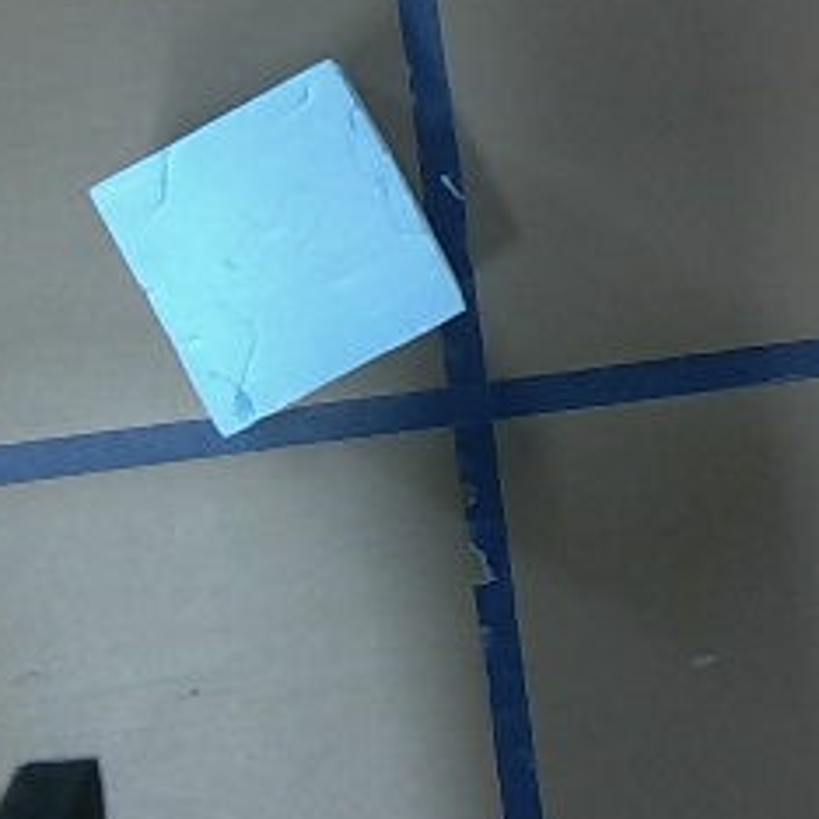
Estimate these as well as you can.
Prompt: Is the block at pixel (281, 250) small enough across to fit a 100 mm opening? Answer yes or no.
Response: yes

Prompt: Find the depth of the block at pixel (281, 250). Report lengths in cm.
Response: 34.6 cm

